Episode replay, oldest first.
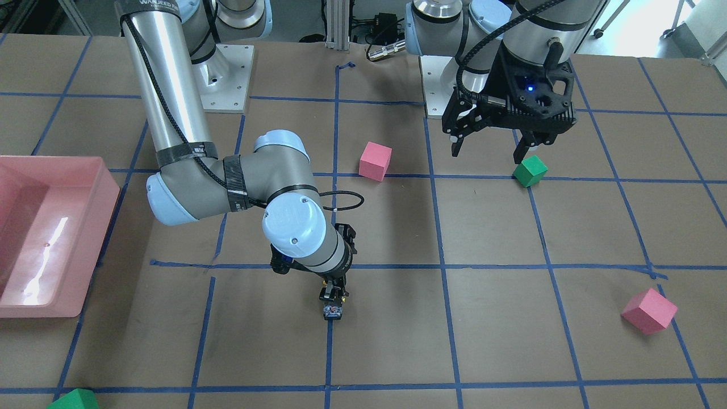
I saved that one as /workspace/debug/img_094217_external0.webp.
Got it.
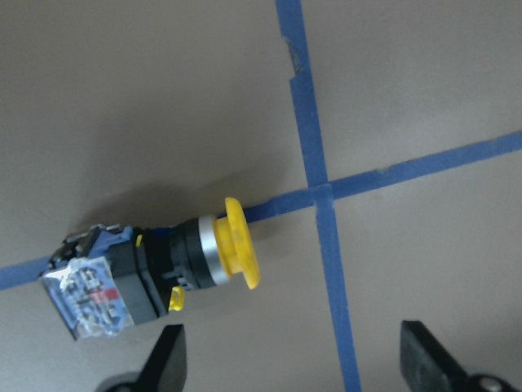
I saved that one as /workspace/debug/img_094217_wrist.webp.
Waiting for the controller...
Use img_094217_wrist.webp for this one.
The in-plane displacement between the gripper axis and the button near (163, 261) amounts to 5 cm left and 3 cm up.
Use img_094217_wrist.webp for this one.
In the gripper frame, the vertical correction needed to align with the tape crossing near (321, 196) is 6 cm up.
